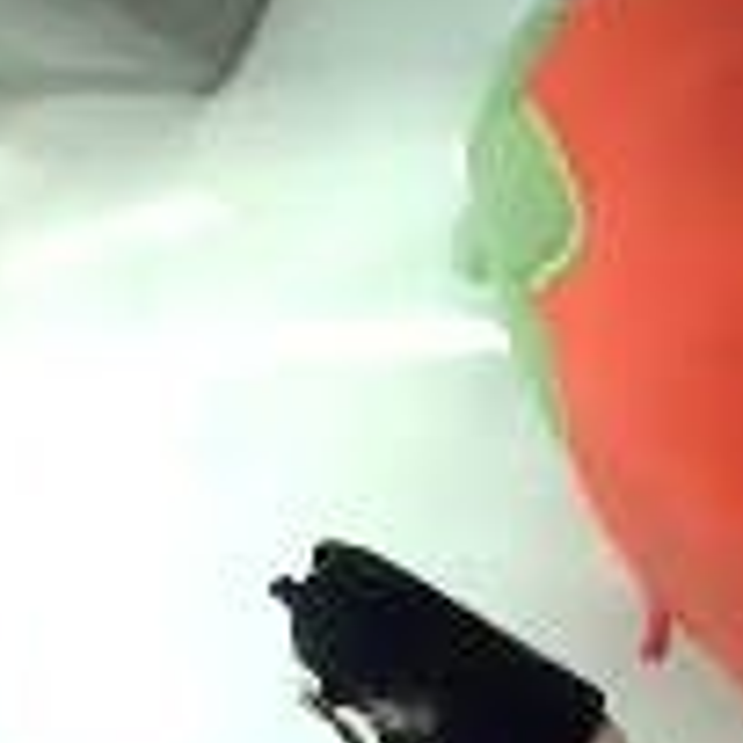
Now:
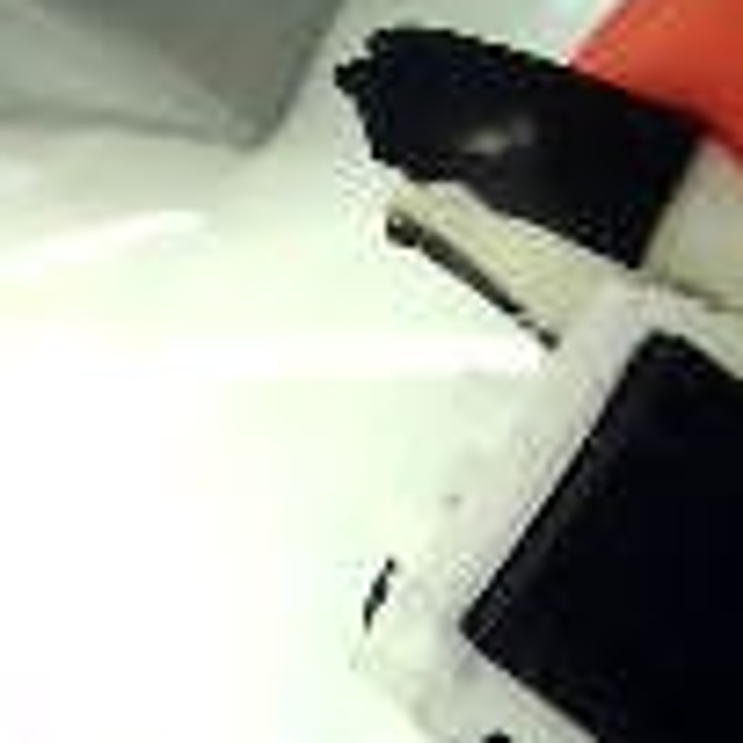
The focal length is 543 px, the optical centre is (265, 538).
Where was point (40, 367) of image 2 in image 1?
[7, 350]
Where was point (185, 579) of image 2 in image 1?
[155, 572]
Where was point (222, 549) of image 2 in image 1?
[191, 539]
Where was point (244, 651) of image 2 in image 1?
[218, 652]
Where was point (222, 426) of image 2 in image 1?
[188, 401]
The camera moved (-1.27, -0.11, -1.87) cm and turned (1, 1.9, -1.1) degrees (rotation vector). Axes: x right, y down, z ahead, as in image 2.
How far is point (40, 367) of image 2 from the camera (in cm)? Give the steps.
Same point in image 1: (7, 350)
Lens distortion: too large to triangulate
Depth ≈ 21.5 cm
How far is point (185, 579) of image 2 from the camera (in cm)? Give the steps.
Same point in image 1: (155, 572)
Lens distortion: small
With the camera's turn undone = (155, 572) rotated by (-1, -1.9, 1.1) degrees = (135, 579)
Shift in x = 135 - 185 = -50 px
Pixels from centre = 135 - 265 = -130 px
Depth = (focal length * move right - pixels from centre * move ahead) / shift = (543 * (-1.27) - (-130) * (-1.87)) / (-50) = (-689.61 - 243.1) / (-50) = -932.71 / (-50) = 18.7 cm
